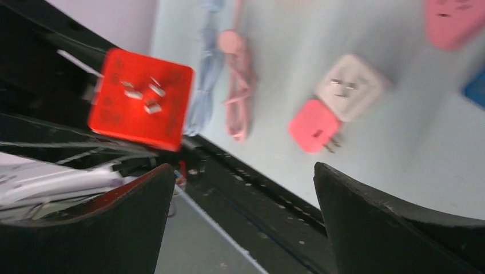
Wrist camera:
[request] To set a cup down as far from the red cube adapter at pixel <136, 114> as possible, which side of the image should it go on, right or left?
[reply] right
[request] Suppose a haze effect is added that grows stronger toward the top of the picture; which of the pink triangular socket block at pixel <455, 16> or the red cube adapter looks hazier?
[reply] the pink triangular socket block
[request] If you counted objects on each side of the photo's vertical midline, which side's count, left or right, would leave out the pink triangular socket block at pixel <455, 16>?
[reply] left
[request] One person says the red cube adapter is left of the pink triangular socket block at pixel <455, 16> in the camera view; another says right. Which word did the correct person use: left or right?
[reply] left
